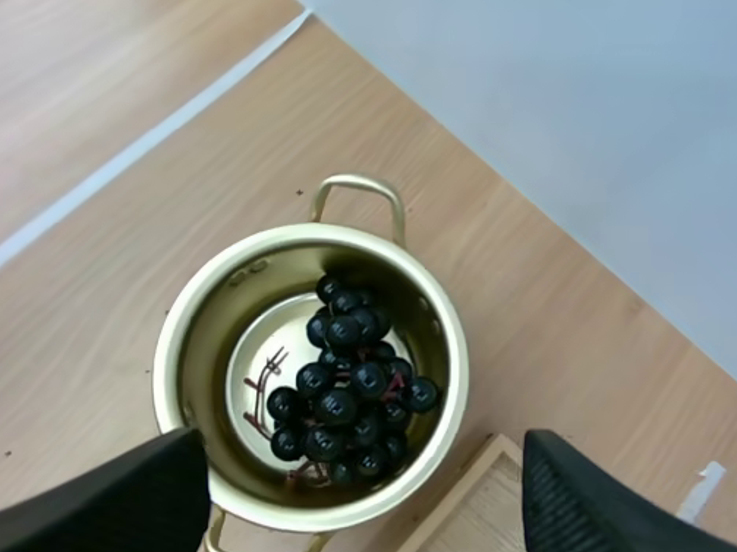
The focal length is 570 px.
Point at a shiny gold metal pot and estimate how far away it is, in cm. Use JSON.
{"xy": [246, 303], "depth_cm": 35.2}
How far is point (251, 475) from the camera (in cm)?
31.7
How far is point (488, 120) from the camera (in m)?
0.391
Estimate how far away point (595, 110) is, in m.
0.312
